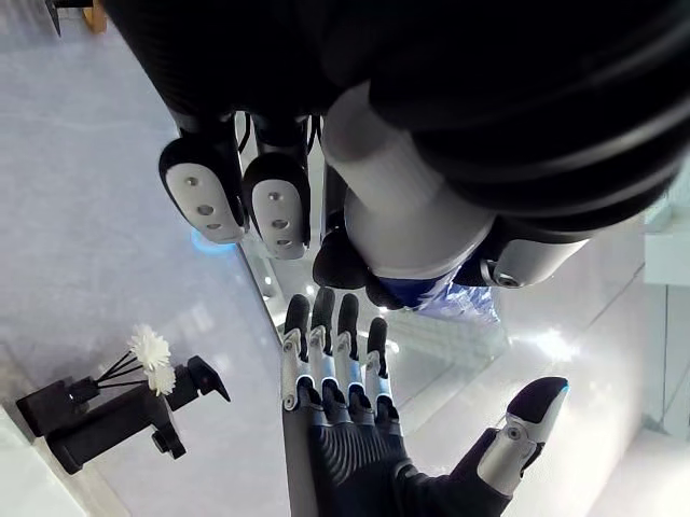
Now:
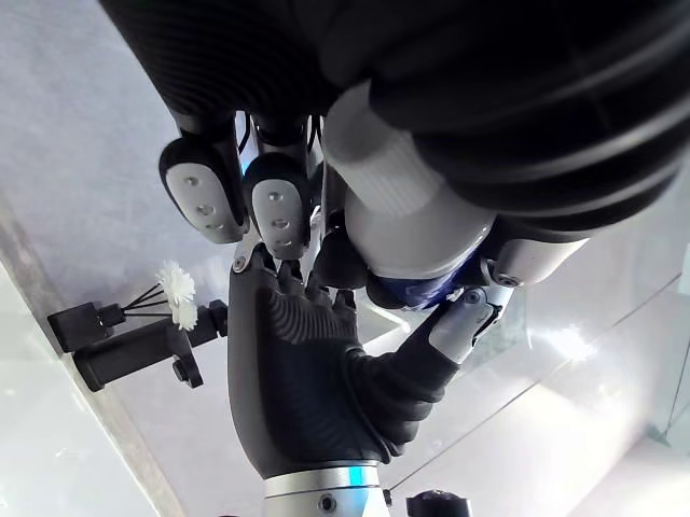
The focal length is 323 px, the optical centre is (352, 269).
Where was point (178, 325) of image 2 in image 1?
[155, 391]
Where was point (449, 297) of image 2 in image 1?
on the gripper
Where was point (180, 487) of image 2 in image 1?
out of view
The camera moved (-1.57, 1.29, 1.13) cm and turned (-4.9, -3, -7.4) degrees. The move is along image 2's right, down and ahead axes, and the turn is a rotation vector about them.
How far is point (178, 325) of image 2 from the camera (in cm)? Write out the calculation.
Same point in image 1: (155, 391)
Lens distortion: small
Corrected for the turn = (155, 391) rotated by (4.9, 3, 7.4) degrees = (170, 334)
Disparity in y = 334 - 325 = 9 px, too small to triangulate
Estimated depth ≈ 43.7 cm
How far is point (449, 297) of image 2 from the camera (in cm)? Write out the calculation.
Same point in image 1: it moves with the camera, so can't triangulate
Estimated depth ≈ 12.9 cm
